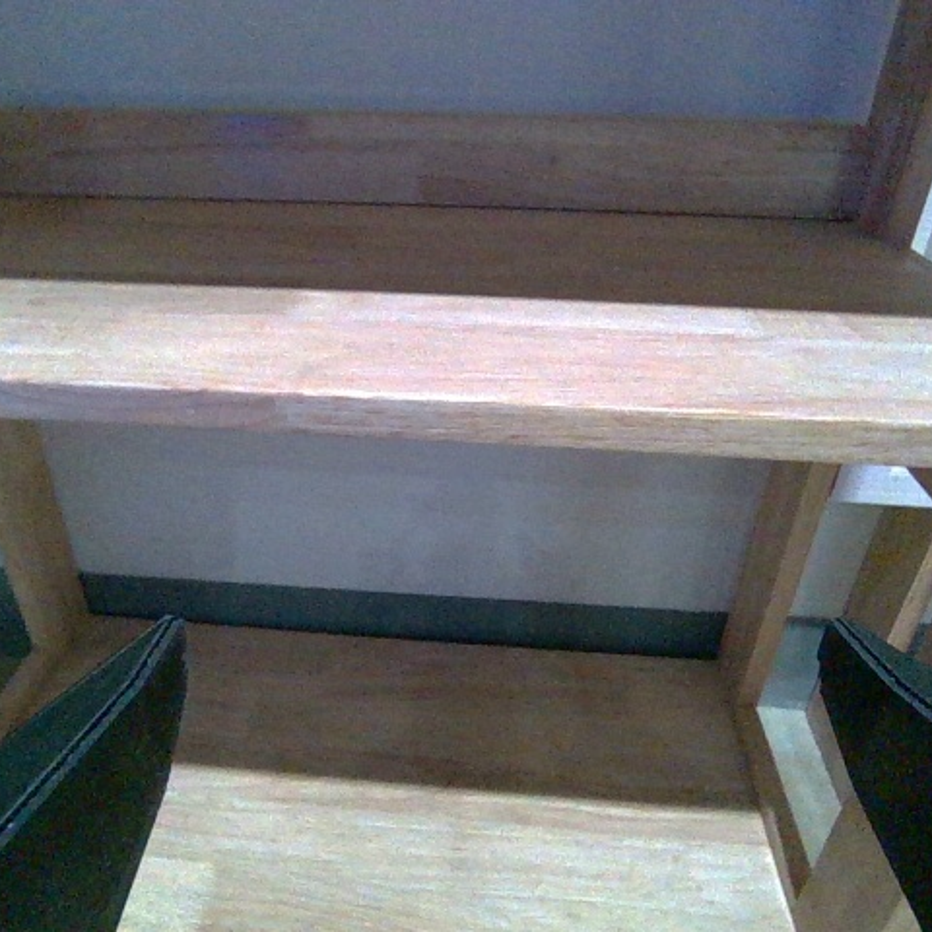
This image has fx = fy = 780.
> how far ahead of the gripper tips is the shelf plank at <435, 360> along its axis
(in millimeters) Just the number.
205
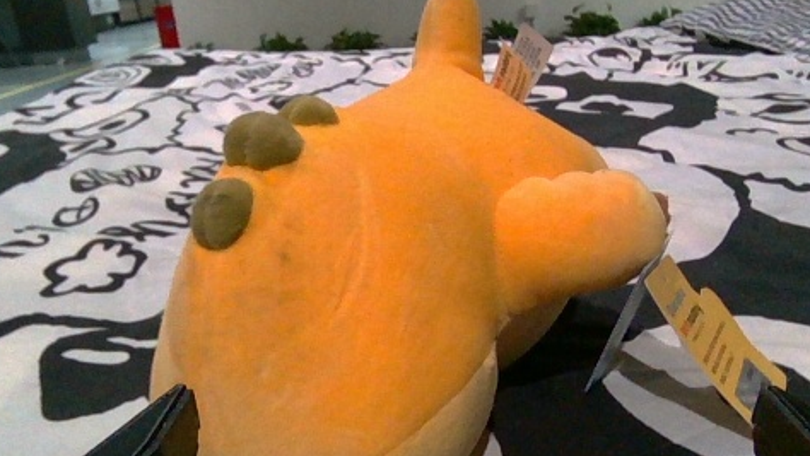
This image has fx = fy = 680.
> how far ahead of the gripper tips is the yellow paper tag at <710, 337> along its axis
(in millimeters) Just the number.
127
